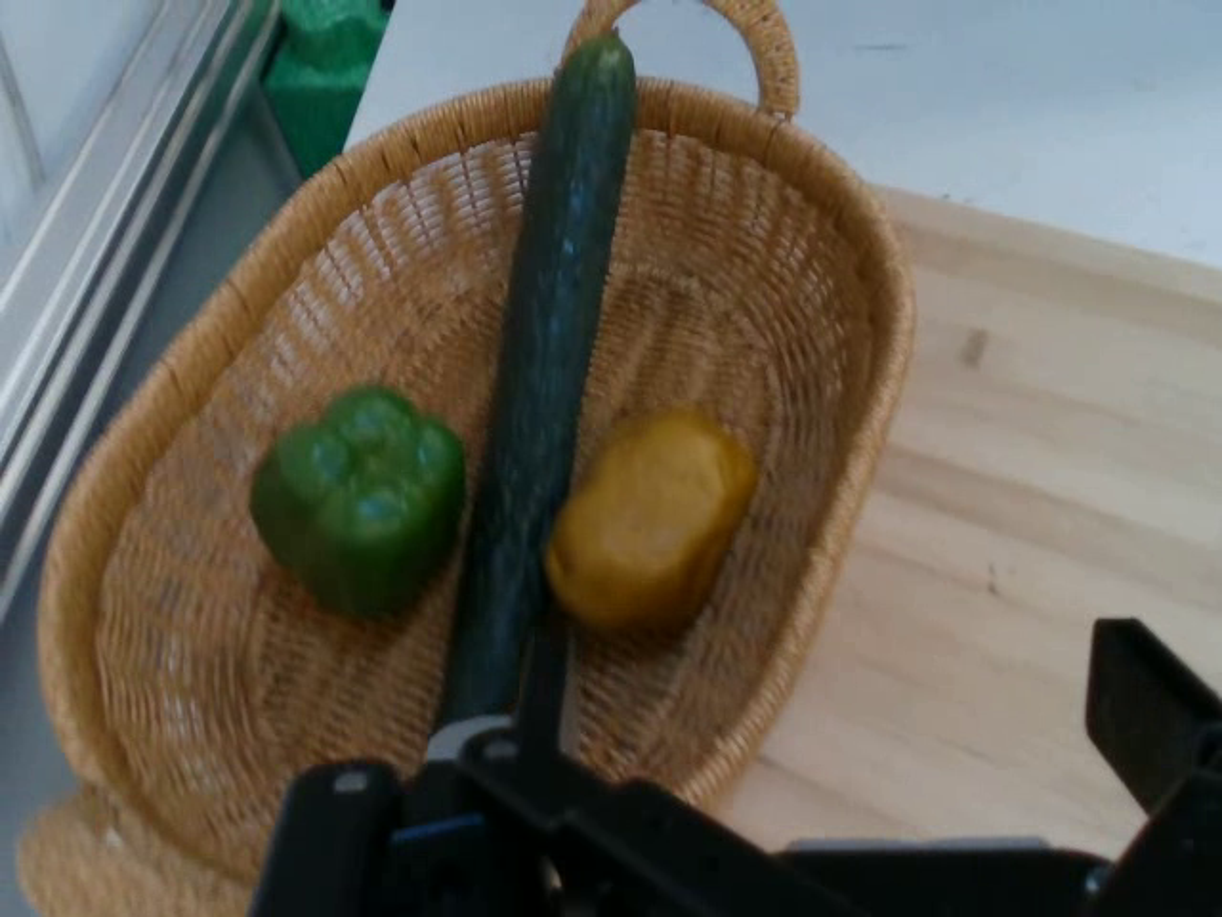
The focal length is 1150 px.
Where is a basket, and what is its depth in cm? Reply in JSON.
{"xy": [757, 304], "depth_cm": 50.9}
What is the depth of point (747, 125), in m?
0.486
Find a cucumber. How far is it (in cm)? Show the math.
Pixel: (579, 163)
Edges: (497, 375), (583, 390)
Size in the image = √((583 - 497)² + (390 - 375)²) = 87 px
True size ≈ 3.4 cm
Distance from the camera = focal length × true size / size in the image = 1150 × 3.4 / 87 = 44.9 cm
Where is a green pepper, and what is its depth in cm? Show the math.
Pixel: (358, 495)
Edges: (292, 570), (440, 423)
Size in the image = √((440 - 292)² + (570 - 423)²) = 209 px
True size ≈ 7.3 cm
Distance from the camera = focal length × true size / size in the image = 1150 × 7.3 / 209 = 40.2 cm
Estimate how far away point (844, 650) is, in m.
0.432
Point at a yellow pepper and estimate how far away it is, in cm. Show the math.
Pixel: (642, 535)
Edges: (601, 629), (698, 410)
Size in the image = √((698 - 601)² + (629 - 410)²) = 240 px
True size ≈ 8.7 cm
Distance from the camera = focal length × true size / size in the image = 1150 × 8.7 / 240 = 41.7 cm
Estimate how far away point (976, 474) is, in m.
0.467
